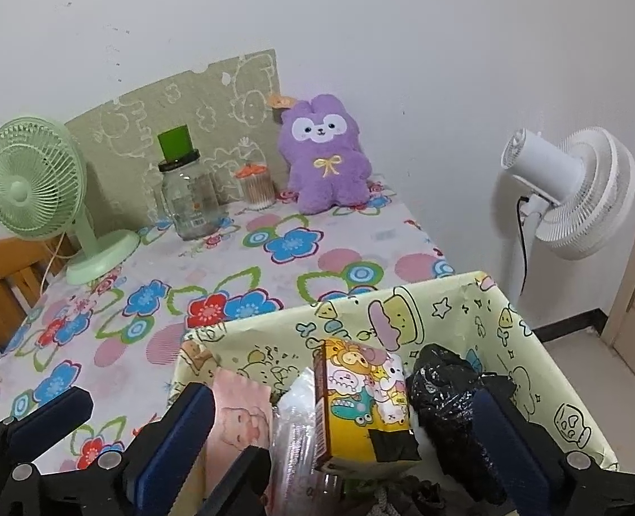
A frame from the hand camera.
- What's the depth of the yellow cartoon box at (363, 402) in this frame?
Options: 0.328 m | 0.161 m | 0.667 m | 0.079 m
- 0.161 m
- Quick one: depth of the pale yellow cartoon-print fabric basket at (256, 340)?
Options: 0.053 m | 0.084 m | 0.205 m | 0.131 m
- 0.205 m
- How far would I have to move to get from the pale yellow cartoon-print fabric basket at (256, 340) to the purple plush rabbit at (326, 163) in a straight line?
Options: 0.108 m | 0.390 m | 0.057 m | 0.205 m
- 0.390 m
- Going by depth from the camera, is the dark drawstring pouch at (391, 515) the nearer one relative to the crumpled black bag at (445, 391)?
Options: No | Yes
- Yes
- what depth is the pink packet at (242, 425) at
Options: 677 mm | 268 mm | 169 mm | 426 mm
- 169 mm
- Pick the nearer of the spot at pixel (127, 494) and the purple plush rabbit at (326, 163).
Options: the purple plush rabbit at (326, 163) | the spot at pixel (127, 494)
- the spot at pixel (127, 494)
